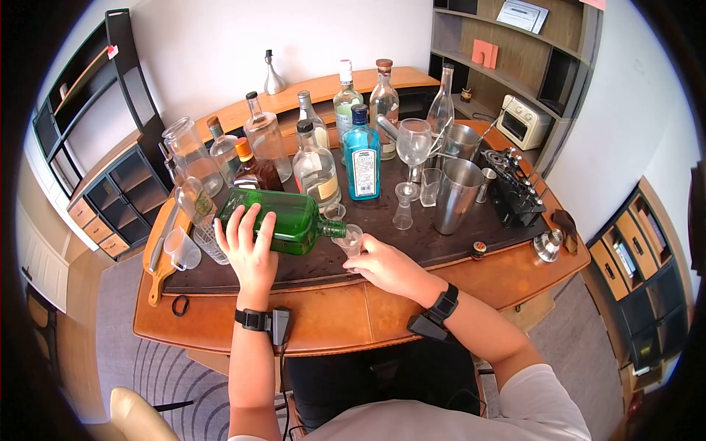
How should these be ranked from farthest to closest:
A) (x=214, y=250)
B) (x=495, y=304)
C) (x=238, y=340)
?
(x=214, y=250) → (x=495, y=304) → (x=238, y=340)

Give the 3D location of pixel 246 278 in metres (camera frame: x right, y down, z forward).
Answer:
(-0.189, 0.098, 0.327)

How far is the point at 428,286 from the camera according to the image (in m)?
0.345

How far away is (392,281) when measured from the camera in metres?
0.356

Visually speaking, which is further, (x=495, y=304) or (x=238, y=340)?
(x=495, y=304)

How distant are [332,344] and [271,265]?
17.7 cm

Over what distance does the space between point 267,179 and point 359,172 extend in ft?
0.725

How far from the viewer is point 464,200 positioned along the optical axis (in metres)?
0.405

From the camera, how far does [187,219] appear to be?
1.681 feet

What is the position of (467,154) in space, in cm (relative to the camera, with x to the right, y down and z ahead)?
(24.6, -14.9, 47.2)

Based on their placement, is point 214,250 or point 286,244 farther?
point 214,250

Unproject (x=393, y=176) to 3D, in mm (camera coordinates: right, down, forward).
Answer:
(90, -118, 623)

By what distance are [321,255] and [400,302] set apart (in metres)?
0.191

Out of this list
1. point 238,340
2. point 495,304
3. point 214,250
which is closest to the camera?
point 238,340

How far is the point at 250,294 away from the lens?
0.329m

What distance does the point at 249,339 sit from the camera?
302mm

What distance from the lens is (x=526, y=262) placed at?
0.428 metres

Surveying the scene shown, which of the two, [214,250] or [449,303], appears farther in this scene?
[214,250]

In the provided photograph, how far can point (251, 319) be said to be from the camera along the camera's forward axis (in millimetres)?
315

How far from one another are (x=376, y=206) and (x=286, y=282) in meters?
0.280

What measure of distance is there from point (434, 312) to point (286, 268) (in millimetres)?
312

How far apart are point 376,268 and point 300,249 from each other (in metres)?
0.126

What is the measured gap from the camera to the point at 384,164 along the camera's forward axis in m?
0.647
